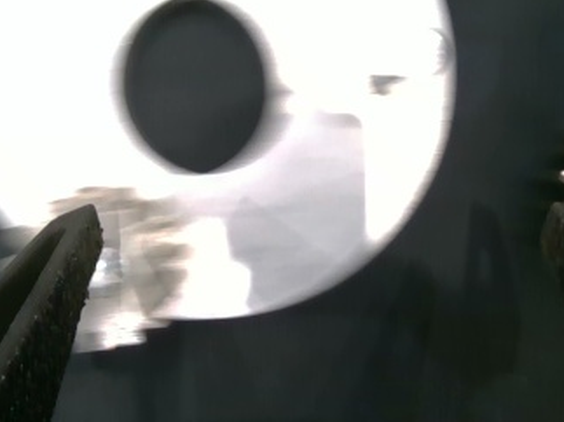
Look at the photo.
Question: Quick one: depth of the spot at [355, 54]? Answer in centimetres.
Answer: It's about 16.0 centimetres away.

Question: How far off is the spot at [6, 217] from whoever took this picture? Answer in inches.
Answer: It's roughly 6.8 inches from the lens.

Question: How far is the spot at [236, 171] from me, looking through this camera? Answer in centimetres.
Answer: Its depth is about 16.4 centimetres.

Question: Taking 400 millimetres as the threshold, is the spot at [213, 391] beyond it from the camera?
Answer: no

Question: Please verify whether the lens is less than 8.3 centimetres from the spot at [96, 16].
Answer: no

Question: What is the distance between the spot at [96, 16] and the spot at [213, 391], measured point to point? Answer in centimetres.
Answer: Approximately 11.7 centimetres.

